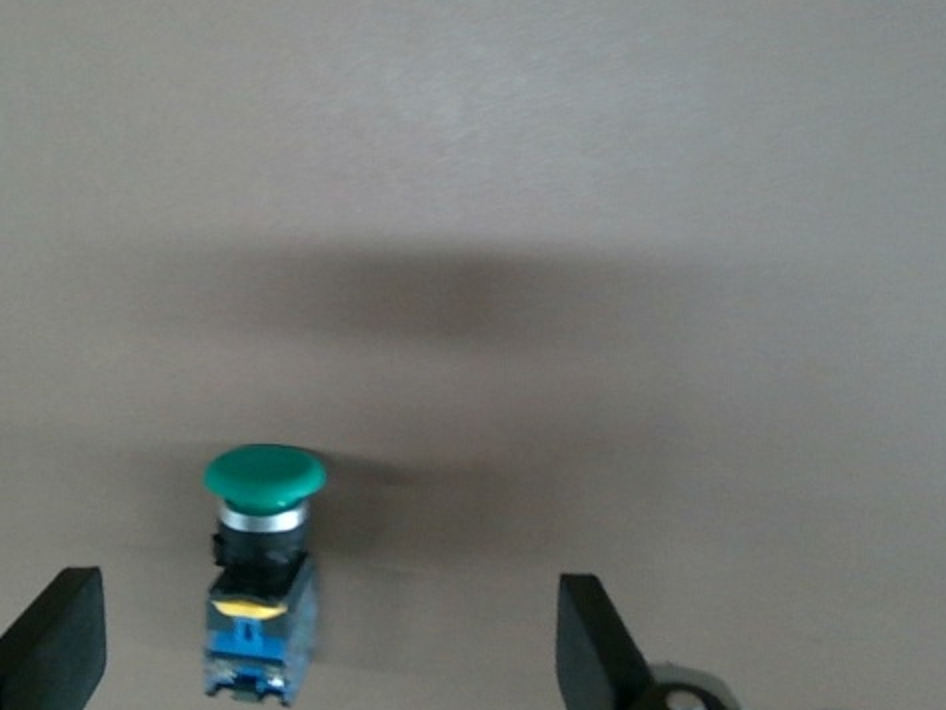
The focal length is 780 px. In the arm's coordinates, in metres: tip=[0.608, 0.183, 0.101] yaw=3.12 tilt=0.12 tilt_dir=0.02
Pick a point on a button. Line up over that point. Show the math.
Button: at (259, 573)
Going straight down, the gripper lands at: (389, 448)
Offset right in the image ≈ -0.039 m
Offset up in the image ≈ -0.033 m
Image right, in the arm's axes = (cos(yaw), sin(yaw)) = (cos(3.12), sin(3.12)) = (-1.000, 0.022)
Image up, in the arm's axes = (-sin(yaw), cos(yaw)) = (-0.022, -1.000)
Move = offset right * image right + offset up * image up = -0.039 * (-1.000, 0.022) + (-0.033) * (-0.022, -1.000) = (0.040, 0.032) m
Target = tip + move = (0.608, 0.183) + (0.040, 0.032) = (0.648, 0.215) m
Length of the move = sqrt(0.040^2 + 0.032^2) = 0.051 m
Already lined up (within 0.02 m)? 0.051 >= 0.02, so no
